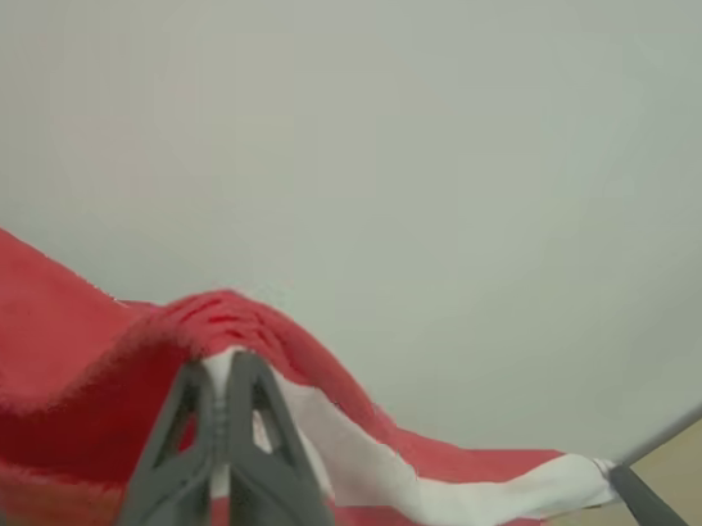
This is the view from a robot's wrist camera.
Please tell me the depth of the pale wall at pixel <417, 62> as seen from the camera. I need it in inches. About 21.5 inches.
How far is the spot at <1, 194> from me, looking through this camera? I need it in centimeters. It's roughly 42.7 centimeters from the lens.
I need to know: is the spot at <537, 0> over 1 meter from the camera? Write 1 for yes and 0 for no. 0
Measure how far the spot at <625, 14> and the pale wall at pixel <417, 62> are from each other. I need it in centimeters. I'd say 16.4 centimeters.
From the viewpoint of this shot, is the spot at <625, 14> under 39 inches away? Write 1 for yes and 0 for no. 1
